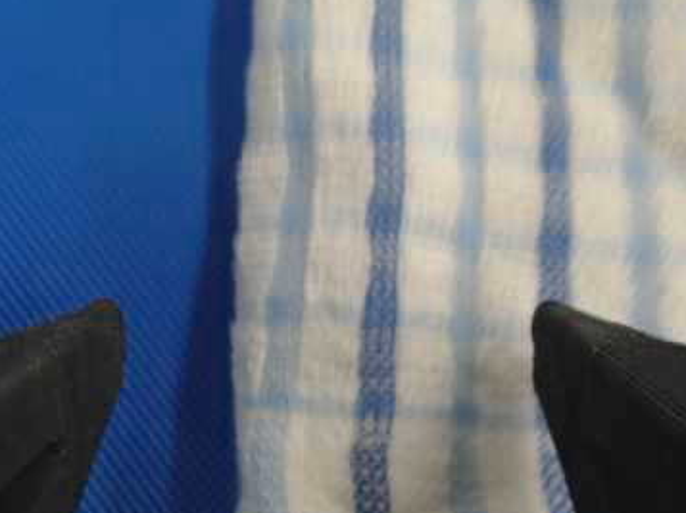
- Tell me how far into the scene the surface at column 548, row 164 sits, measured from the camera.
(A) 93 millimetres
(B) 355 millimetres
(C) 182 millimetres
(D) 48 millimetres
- C
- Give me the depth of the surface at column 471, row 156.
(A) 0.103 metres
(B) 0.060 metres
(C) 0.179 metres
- C
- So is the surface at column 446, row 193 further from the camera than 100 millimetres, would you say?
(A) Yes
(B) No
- A
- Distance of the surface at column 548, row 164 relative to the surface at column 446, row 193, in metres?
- 0.017 metres
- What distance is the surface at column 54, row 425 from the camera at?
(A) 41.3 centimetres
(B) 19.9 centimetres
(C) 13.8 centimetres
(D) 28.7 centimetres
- C
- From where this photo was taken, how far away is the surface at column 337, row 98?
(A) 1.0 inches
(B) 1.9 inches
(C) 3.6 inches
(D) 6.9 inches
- D
